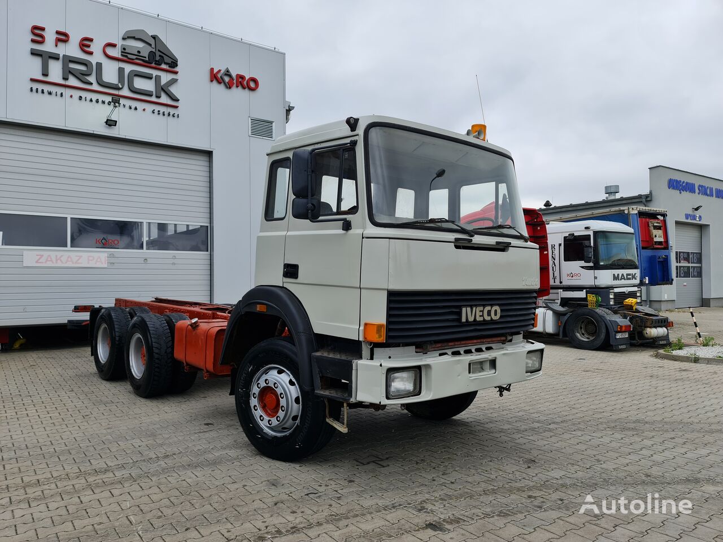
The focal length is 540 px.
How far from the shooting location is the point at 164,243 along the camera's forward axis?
1266cm

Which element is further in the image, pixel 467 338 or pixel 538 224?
pixel 538 224

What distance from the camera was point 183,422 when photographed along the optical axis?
19.0 feet

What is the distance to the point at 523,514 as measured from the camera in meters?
3.58

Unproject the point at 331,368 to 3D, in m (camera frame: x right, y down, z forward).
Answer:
(-0.22, 0.72, 4.03)

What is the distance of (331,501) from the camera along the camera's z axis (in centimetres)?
375

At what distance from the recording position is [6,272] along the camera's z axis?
34.8ft

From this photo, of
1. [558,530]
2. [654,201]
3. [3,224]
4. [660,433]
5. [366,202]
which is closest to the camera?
[558,530]

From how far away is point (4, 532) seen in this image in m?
3.28

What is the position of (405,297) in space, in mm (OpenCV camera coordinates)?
(317, 190, 3928)

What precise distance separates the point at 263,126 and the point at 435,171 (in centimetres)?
1057

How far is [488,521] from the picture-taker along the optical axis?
347 centimetres

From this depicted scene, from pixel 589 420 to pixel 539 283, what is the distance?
221cm

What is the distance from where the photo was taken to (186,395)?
7.11m

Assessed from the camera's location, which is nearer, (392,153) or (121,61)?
(392,153)

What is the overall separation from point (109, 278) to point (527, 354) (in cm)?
991

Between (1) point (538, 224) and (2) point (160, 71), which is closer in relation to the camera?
(1) point (538, 224)

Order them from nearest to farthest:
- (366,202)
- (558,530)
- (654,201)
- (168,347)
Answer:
(558,530), (366,202), (168,347), (654,201)

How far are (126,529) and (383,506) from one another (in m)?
1.63

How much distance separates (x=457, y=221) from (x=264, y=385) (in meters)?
2.13

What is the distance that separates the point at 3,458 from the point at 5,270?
729cm

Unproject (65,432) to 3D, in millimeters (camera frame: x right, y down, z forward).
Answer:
(-2980, 1625, 5461)

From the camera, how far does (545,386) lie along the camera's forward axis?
805 centimetres
